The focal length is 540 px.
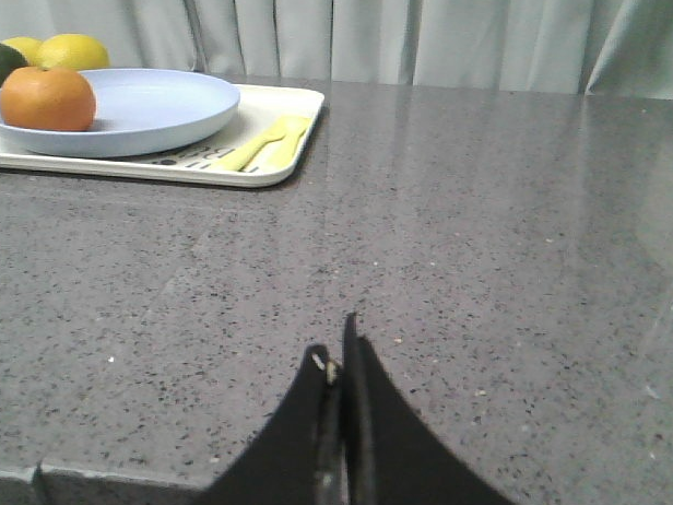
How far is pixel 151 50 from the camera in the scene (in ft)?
2.437

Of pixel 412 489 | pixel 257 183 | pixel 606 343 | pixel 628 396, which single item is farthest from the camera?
pixel 257 183

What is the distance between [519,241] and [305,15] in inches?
19.03

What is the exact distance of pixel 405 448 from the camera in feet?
0.246

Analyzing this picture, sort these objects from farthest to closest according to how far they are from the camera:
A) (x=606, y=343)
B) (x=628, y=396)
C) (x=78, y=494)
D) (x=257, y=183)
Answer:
(x=257, y=183) → (x=606, y=343) → (x=628, y=396) → (x=78, y=494)

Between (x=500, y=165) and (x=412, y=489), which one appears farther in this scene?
(x=500, y=165)

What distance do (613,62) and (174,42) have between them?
1.868 feet

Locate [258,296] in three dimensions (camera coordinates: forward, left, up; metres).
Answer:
(0.289, 0.042, -0.024)

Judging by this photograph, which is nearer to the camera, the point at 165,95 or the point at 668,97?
the point at 165,95

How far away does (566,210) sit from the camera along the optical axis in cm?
39.7

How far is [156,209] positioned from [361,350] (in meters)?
0.298

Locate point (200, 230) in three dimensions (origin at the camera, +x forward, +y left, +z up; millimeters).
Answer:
(349, 89, 15)

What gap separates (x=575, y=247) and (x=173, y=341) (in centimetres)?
25.4

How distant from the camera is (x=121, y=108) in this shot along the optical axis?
1.866 feet

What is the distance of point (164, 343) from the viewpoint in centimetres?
25.4

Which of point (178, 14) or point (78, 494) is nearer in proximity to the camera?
point (78, 494)

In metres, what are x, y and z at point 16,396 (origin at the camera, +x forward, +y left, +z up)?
(0.224, 0.132, -0.059)

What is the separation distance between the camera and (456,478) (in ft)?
0.221

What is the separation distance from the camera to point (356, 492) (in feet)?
0.241

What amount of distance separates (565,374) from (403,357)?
72mm

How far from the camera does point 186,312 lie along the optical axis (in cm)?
27.5

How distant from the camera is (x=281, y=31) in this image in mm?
713

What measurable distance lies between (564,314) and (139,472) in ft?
0.710
